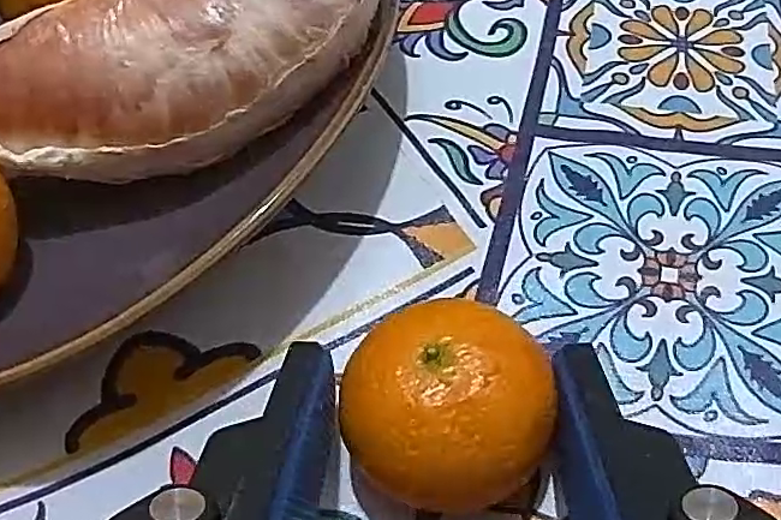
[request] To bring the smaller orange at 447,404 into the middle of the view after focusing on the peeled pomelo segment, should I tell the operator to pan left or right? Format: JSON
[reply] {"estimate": "right"}
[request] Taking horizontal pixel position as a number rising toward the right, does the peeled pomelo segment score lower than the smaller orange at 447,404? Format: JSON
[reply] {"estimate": "yes"}
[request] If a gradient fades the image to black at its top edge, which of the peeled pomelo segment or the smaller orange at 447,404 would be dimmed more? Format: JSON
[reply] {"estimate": "the peeled pomelo segment"}
